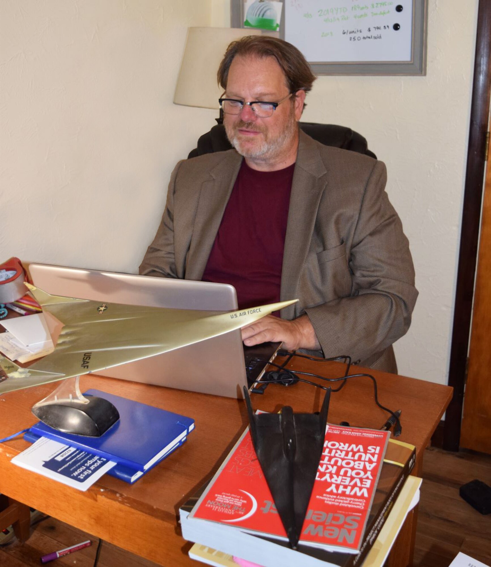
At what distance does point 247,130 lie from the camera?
1.65 metres

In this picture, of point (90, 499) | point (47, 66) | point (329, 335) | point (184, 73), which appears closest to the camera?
point (90, 499)

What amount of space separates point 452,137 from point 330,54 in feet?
1.77

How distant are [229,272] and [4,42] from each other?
2.80ft

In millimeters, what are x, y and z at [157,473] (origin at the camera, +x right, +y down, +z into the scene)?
(-136, 294, 897)

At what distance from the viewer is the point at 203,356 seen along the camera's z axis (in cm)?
102

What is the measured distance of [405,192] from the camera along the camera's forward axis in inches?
85.5

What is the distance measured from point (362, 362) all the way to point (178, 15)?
1.43 m

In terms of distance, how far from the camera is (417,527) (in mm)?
1798

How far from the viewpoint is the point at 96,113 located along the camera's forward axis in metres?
1.82

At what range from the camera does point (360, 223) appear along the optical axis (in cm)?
156

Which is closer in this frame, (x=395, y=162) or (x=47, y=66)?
(x=47, y=66)

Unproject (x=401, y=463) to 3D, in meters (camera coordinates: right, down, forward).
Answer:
(0.22, 0.25, 0.82)

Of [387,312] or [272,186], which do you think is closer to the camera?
[387,312]

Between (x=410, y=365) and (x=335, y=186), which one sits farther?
(x=410, y=365)

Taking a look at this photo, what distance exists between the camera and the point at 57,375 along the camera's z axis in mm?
862

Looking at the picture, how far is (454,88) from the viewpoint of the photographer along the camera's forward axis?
1.98 metres

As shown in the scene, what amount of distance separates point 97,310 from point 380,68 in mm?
1547

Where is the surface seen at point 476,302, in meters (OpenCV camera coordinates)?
(0.83, 0.07, 2.10)

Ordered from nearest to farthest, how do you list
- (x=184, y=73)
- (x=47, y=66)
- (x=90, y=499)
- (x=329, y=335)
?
(x=90, y=499) < (x=329, y=335) < (x=47, y=66) < (x=184, y=73)

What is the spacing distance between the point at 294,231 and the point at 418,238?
79cm

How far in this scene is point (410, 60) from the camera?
6.58 ft

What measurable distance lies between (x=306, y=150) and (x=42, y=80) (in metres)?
0.77
